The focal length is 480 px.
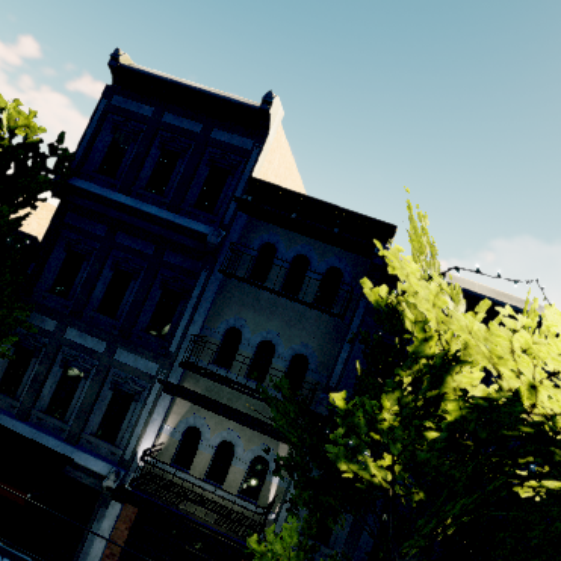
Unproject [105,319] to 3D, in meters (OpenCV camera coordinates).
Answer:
(-4.95, 1.10, 14.17)

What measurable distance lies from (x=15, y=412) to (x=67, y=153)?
7312 millimetres

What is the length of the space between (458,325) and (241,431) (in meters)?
8.59

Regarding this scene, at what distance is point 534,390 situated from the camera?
16.5 feet

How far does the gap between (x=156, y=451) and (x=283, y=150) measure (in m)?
9.74

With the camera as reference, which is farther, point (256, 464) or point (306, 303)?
point (256, 464)

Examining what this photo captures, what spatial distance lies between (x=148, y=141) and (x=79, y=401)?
757 centimetres

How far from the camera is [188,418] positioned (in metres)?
13.1

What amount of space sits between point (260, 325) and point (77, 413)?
5425 mm

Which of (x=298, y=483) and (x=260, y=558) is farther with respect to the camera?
(x=260, y=558)

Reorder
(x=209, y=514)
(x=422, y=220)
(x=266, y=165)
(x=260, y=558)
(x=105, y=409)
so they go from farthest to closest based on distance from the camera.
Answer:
(x=266, y=165) → (x=105, y=409) → (x=209, y=514) → (x=260, y=558) → (x=422, y=220)

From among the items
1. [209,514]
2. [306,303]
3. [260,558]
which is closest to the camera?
[260,558]

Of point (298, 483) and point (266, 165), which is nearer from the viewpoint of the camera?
point (298, 483)

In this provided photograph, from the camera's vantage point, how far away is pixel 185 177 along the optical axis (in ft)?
45.9

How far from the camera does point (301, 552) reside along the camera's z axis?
8.99 metres

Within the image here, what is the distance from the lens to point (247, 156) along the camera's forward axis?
13.8 m

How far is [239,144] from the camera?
1393 cm

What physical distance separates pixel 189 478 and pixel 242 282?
5275mm

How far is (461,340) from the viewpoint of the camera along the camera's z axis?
5.70 meters

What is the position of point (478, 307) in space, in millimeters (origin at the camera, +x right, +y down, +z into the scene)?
(2628, 353, 6225)

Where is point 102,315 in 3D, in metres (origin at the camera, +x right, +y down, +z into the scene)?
(-5.04, 0.98, 14.21)

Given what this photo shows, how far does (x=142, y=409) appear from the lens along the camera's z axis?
13.1 meters

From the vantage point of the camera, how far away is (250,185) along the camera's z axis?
531 inches
